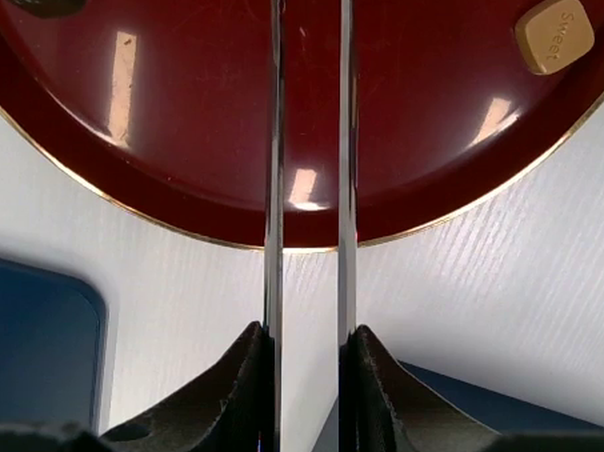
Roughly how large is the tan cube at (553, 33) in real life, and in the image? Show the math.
True size ≈ 2.6 cm
Edges: (539, 4), (568, 63)
Size in pixels = sqrt((568 - 539)^2 + (63 - 4)^2) = 66 px
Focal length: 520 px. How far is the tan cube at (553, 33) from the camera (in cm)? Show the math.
Depth = focal length * true size / size in pixels = 520 * 2.6 / 66 = 20.5 cm
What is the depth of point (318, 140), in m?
0.238
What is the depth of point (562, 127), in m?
0.213
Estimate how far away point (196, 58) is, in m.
0.226
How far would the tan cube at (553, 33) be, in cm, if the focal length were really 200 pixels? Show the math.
Depth = focal length * true size / size in pixels = 200 * 2.6 / 66 = 7.9 cm
